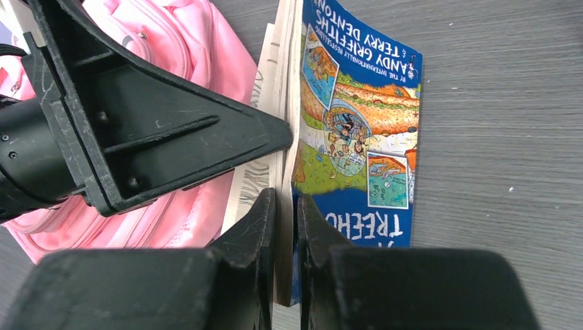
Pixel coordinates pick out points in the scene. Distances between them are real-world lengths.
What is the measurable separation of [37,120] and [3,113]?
0.02m

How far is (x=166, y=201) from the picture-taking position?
9.67 inches

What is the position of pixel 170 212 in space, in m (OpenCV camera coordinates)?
(-0.105, 0.039, 0.251)

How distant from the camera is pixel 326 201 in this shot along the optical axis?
0.16 metres

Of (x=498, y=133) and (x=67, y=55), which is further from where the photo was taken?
(x=498, y=133)

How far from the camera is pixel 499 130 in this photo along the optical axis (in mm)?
221

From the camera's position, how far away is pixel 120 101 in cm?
13.0

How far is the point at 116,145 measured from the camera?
4.77 inches

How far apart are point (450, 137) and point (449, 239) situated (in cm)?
7.9

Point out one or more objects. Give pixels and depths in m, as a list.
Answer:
- blue cover (358,137): 0.187 m

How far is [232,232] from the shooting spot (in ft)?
0.31

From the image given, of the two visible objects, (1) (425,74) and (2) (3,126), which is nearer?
(2) (3,126)

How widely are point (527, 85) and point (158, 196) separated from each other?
0.862 ft

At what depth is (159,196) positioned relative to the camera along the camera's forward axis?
12.5 centimetres

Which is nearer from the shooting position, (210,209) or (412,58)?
(412,58)

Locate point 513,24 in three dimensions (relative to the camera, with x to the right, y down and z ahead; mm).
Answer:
(179, -115, 238)

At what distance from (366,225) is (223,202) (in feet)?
0.46

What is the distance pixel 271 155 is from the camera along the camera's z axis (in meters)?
0.15
